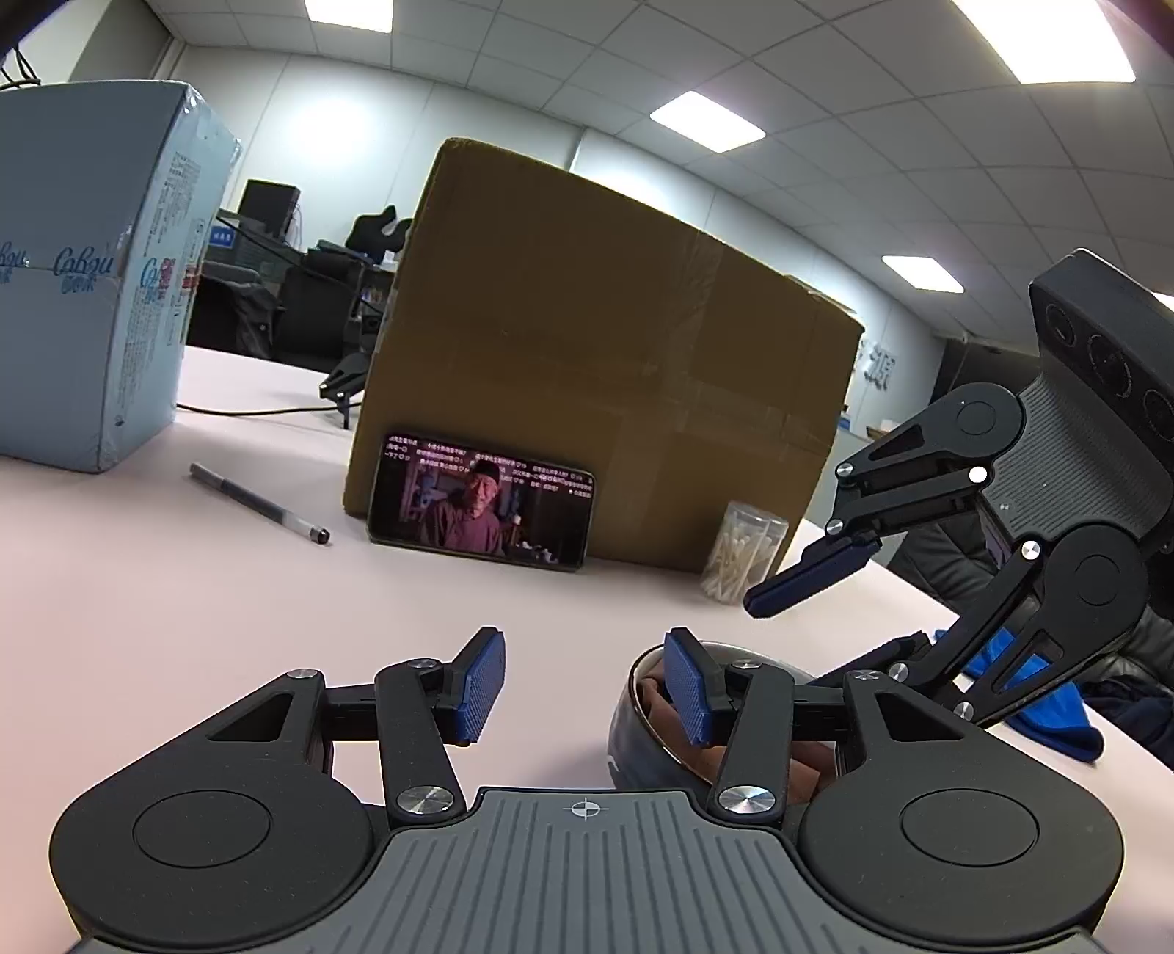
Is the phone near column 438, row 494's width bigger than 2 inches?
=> yep
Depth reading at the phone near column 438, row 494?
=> 14.5 inches or so.
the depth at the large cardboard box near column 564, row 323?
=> I'd estimate 14.9 inches.
